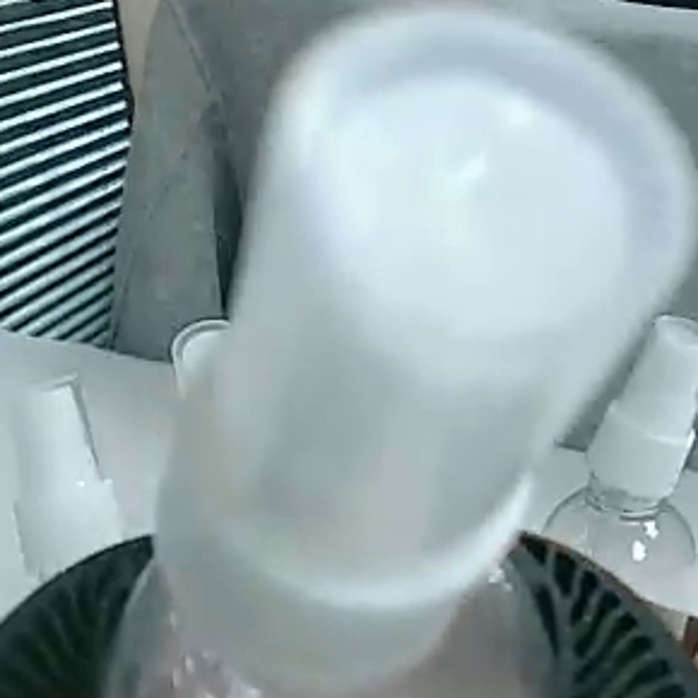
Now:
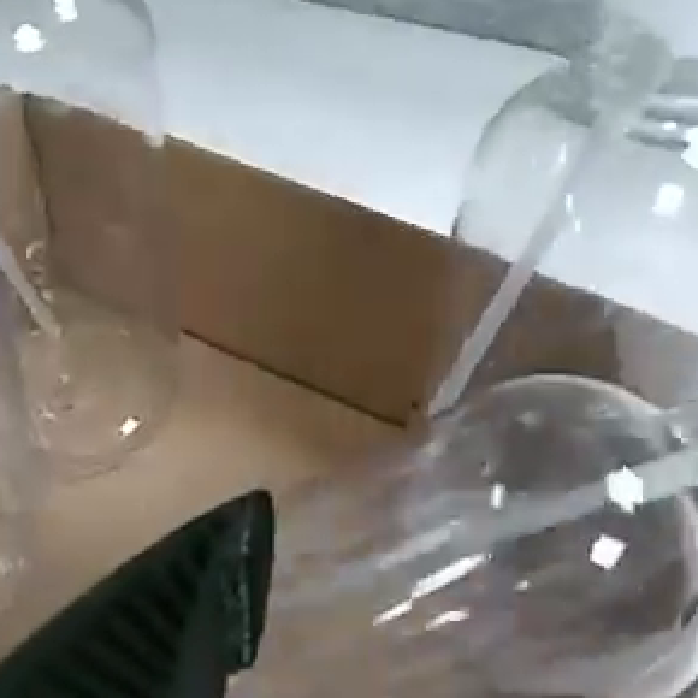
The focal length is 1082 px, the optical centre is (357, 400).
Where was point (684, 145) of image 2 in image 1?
[645, 527]
